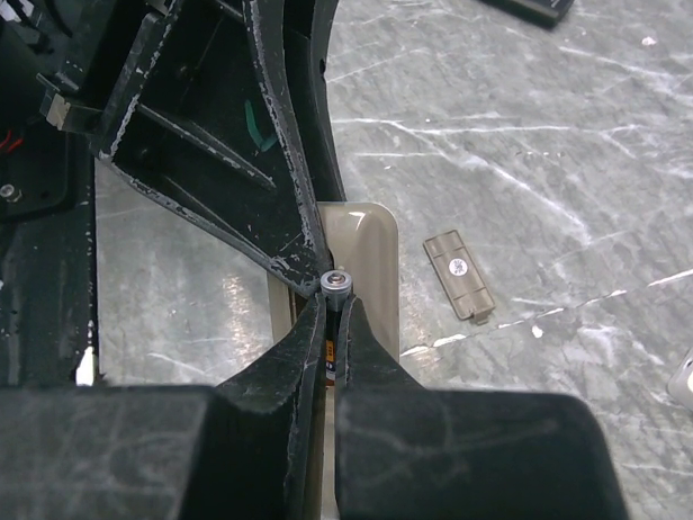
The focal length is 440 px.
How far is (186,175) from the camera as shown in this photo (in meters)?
0.151

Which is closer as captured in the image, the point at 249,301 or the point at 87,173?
the point at 249,301

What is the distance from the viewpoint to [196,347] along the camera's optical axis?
0.872 ft

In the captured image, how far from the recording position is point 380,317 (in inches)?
6.11

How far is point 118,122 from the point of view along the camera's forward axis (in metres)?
0.138

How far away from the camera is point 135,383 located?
0.852 feet

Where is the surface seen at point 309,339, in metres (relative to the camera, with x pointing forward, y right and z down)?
(0.106, -0.009, 0.019)

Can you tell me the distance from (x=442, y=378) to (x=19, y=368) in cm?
25.0

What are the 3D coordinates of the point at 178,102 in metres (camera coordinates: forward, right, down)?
(0.146, -0.056, -0.052)

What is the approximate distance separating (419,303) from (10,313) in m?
0.256

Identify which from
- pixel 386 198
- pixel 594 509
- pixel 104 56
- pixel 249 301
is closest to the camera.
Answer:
pixel 594 509

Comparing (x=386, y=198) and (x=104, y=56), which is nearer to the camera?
(x=104, y=56)

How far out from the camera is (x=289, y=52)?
15.9cm

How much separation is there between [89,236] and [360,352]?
27.0 centimetres

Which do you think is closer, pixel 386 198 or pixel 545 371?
pixel 545 371

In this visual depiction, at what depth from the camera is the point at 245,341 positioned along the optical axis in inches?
10.43

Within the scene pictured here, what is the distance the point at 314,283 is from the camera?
14.5 cm

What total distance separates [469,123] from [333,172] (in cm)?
19.0

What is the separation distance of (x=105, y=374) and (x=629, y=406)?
0.297 m

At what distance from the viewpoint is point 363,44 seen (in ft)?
1.157

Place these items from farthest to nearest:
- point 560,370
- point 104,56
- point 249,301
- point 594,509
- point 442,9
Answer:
point 442,9 > point 249,301 > point 560,370 > point 104,56 > point 594,509

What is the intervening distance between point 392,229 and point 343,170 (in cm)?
16.2

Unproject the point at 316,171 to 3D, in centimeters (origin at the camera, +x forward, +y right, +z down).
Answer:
(16.4, -1.1, -3.3)
